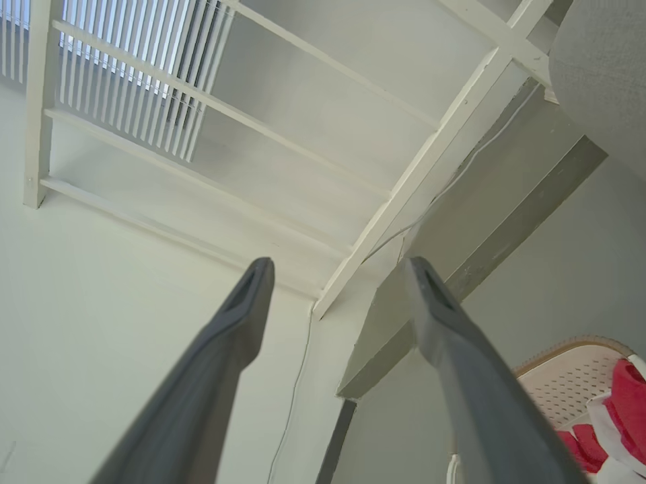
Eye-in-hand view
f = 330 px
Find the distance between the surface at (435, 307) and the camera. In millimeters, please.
Roughly 87 millimeters

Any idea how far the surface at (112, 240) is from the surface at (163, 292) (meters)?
Roughly 0.195 meters

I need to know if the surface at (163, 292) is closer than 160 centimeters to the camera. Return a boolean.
True

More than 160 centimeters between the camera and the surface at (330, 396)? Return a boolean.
False

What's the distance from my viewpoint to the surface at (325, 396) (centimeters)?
Roughly 101.2 centimeters

